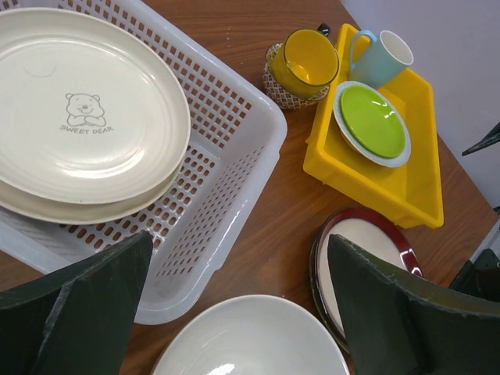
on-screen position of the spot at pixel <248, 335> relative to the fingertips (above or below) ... below
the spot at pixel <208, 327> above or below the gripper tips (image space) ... below
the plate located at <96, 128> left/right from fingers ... left by 0.144 meters
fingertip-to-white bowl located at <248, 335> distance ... 0.178 meters
